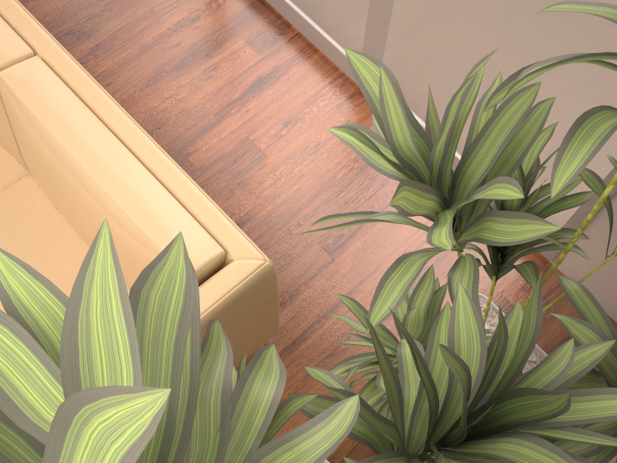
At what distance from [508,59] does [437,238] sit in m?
1.26

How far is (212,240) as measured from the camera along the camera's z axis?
1782 mm

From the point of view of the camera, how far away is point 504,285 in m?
2.63

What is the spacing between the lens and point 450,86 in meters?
2.49

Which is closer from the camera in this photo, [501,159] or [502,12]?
[501,159]

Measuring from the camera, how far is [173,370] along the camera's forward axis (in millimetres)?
667

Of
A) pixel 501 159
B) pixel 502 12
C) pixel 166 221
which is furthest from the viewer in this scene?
pixel 502 12

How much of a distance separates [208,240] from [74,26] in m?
1.72

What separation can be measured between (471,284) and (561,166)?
0.35 meters

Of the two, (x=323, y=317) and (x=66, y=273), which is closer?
(x=66, y=273)

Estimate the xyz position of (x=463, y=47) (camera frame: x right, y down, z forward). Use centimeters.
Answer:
(50, -59, 231)

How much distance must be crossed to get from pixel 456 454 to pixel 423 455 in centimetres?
9

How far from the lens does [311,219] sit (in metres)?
2.72

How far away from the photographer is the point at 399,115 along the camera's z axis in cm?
120

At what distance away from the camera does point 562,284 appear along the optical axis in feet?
4.72

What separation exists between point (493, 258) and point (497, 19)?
2.60 ft

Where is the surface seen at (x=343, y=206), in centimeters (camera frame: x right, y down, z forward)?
(14, -9, 275)

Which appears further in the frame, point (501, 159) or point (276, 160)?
point (276, 160)

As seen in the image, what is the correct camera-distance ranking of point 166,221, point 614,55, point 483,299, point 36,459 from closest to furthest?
1. point 36,459
2. point 614,55
3. point 166,221
4. point 483,299

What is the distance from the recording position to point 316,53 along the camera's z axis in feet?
10.0

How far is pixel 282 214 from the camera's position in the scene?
273cm

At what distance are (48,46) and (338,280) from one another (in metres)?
1.24

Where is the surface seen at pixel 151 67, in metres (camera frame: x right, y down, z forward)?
(-0.65, -0.67, 2.99)
